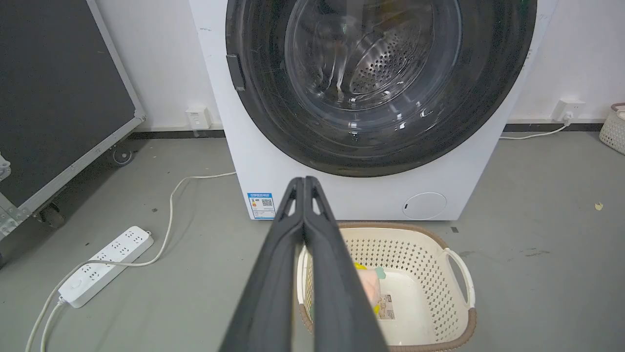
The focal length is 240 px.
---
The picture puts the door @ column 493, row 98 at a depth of 40.7 cm.
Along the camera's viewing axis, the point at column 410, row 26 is 42.8 cm out.
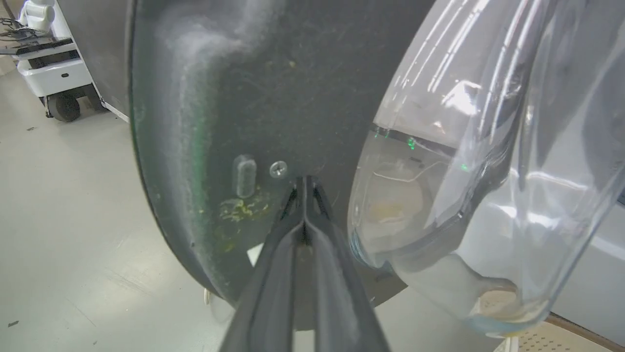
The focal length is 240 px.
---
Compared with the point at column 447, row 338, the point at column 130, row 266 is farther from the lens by 17.9 cm.
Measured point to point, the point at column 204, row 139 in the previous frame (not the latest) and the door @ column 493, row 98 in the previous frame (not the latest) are 118.2 cm apart.
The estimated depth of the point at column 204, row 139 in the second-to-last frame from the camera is 121.6 cm.
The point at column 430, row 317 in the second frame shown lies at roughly 51.8 cm from the camera.
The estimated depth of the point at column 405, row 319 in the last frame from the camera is 52.0 cm.
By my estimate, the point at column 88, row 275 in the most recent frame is 64.2 cm from the camera.
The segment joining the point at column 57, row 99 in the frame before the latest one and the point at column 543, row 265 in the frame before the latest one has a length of 152.1 cm.
